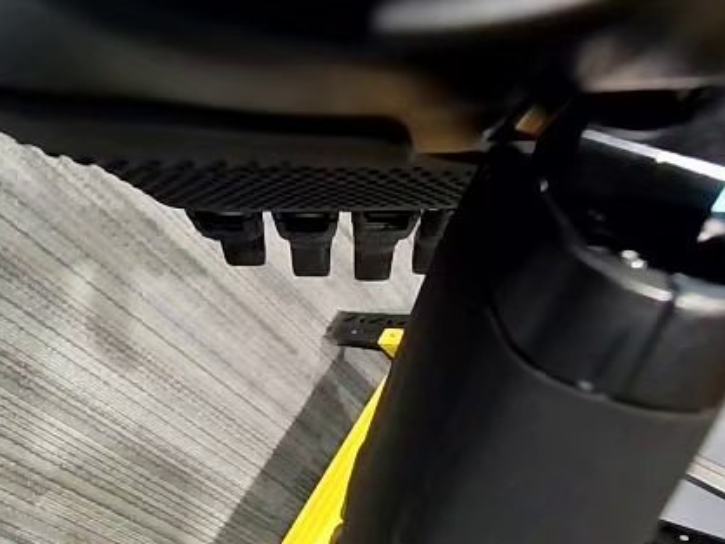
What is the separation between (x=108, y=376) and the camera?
0.565m

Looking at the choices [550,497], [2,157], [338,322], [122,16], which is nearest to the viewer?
[122,16]

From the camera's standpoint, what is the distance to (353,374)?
758 mm

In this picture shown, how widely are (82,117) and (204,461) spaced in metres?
0.641

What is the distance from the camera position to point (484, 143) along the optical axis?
2.71 inches

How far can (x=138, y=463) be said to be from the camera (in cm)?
58.3

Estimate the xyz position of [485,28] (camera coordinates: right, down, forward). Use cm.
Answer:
(1.1, -2.2, 4.9)

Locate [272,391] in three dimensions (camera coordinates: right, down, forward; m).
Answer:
(-0.120, 0.159, 0.681)

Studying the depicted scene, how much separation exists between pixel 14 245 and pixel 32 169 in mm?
78

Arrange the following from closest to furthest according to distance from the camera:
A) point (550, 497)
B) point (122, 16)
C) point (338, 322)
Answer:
point (122, 16) < point (550, 497) < point (338, 322)

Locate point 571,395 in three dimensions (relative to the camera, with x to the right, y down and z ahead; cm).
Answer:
(2.5, 1.5, 6.4)

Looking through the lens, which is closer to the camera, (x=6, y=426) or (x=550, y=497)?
(x=550, y=497)

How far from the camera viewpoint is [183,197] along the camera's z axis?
9.6 centimetres

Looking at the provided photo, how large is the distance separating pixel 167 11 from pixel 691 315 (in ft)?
0.198

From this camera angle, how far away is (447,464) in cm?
7.6

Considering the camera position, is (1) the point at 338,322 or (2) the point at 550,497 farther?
(1) the point at 338,322

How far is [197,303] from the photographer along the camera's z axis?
62.2 cm

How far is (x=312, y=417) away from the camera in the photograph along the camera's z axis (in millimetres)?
717

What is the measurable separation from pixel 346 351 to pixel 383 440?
2.185 feet

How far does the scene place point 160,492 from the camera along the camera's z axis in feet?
1.962

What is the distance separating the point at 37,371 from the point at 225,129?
0.573m
